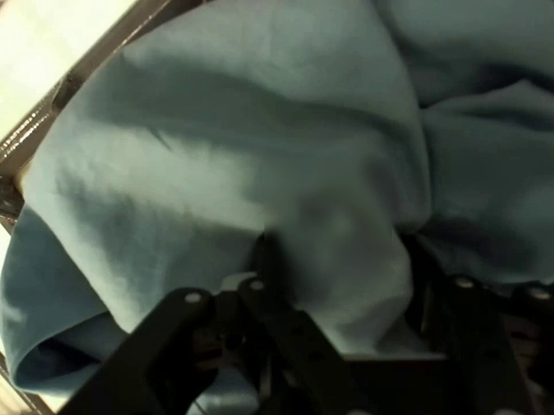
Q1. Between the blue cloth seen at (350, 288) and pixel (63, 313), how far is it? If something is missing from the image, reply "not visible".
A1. It's about 12.1 cm.

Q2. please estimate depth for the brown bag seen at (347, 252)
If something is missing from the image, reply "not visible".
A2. not visible

